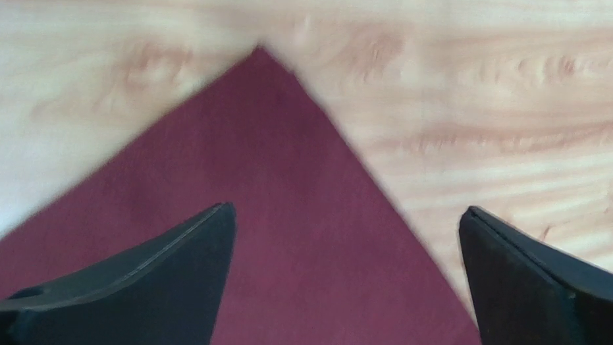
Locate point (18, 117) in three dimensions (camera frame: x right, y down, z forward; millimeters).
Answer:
(-128, -25, 200)

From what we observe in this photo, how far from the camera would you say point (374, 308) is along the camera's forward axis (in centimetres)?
27.0

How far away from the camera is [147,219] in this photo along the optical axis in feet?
0.727

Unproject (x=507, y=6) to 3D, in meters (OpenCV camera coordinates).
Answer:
(0.134, -0.110, 0.267)

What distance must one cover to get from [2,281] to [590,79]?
0.383 m

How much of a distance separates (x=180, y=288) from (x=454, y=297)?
0.234 meters

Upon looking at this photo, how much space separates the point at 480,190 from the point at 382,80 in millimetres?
106

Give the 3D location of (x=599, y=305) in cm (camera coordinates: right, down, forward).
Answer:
(4.5, 2.1, 6.1)

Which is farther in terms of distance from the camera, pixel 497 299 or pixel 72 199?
pixel 72 199

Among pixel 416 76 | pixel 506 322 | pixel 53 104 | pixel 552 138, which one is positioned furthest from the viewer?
pixel 552 138

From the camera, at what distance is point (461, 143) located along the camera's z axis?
271 mm

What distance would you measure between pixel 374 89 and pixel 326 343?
15.7 centimetres

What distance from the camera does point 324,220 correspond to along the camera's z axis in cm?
25.0

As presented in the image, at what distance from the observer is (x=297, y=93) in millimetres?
234

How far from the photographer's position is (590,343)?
0.208 ft

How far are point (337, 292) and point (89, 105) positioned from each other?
16.8 centimetres

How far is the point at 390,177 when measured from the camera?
0.260 metres

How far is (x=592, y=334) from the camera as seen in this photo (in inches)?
2.46

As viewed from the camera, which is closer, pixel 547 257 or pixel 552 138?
pixel 547 257

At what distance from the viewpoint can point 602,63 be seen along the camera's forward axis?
0.300 m

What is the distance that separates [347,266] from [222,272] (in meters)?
0.133

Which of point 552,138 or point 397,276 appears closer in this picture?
point 397,276

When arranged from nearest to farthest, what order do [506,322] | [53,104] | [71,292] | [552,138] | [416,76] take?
[71,292] → [506,322] → [53,104] → [416,76] → [552,138]
